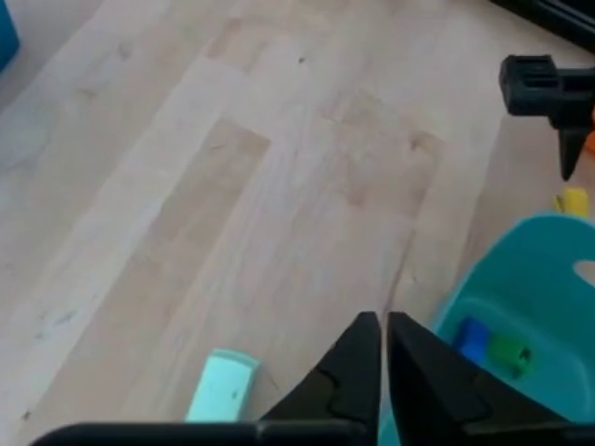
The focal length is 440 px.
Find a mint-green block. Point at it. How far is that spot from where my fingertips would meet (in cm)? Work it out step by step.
Where the fingertips would meet: pixel (380, 327), depth ~ 11.0 cm
Mint-green block: pixel (223, 386), depth ~ 25.4 cm
Forward = object depth - fingertip depth = 25.4 - 11.0 = 14.4 cm
Right of the fingertips ~ -7.7 cm
Down from the fingertips ~ 6.0 cm
Total distance = sqrt(forward**2 + right**2 + down**2) = sqrt(14.4**2 + (-7.7)**2 + 6.0**2) = 17.4 cm
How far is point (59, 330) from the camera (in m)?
0.293
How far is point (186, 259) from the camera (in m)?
0.326
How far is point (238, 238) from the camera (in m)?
0.340
